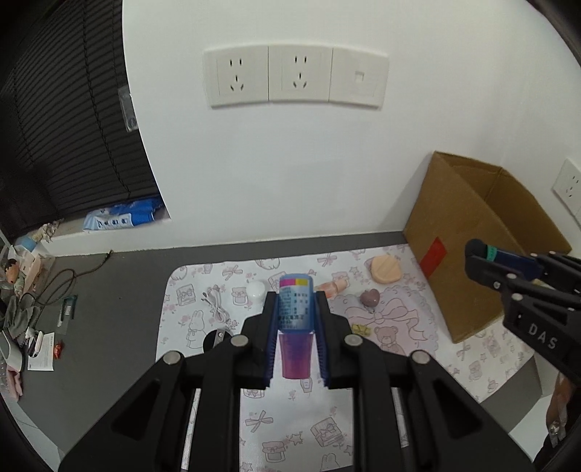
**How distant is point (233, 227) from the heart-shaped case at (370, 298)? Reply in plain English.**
Roughly 11.5 inches.

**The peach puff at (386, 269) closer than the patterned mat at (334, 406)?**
No

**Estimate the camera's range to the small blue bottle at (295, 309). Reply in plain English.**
The small blue bottle at (295, 309) sits about 4.1 inches away.

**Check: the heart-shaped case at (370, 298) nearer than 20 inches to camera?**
Yes

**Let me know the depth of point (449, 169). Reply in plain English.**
The camera is 11.7 inches from point (449, 169).

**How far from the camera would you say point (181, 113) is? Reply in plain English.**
I'd estimate 9.9 inches.

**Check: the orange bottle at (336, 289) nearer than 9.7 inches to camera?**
No

